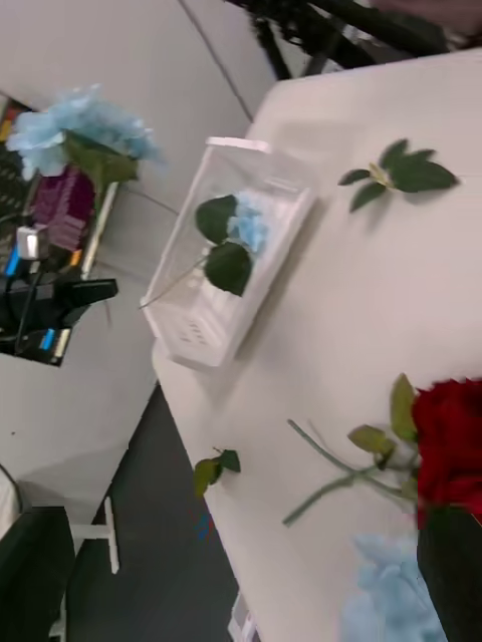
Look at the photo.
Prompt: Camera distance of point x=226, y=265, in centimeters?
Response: Roughly 71 centimeters from the viewpoint.

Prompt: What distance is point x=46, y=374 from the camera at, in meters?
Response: Point x=46, y=374 sits about 2.43 meters away.

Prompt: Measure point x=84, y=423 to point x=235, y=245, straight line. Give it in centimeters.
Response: The distance is about 242 centimeters.

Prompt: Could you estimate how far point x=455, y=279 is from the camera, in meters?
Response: Depth: 0.40 meters.

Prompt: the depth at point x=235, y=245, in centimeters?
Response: It's 70 centimeters away.

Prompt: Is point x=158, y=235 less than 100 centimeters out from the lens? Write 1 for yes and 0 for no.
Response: 0

